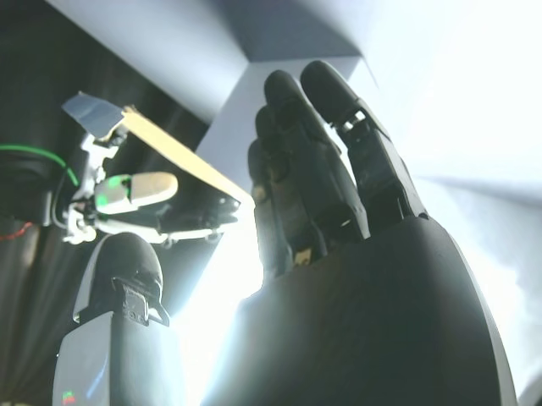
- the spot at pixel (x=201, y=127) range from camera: 34.1 inches.
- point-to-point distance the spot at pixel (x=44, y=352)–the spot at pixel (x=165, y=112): 29.4 inches.
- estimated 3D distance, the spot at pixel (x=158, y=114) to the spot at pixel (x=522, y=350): 35.6 inches.
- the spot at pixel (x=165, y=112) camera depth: 31.5 inches.
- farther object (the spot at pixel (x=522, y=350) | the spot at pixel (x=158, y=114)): The spot at pixel (x=158, y=114).
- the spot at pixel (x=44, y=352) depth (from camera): 29.5 inches.
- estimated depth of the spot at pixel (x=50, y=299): 29.1 inches.
